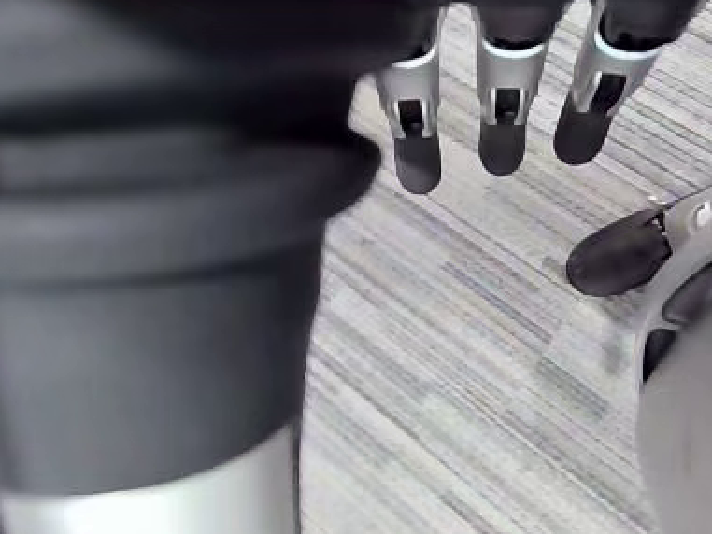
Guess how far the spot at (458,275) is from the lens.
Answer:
26.6 in
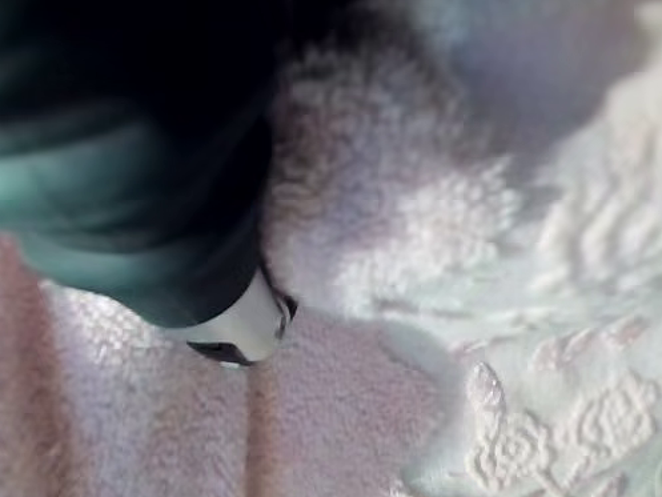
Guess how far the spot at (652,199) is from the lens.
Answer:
3.9 in
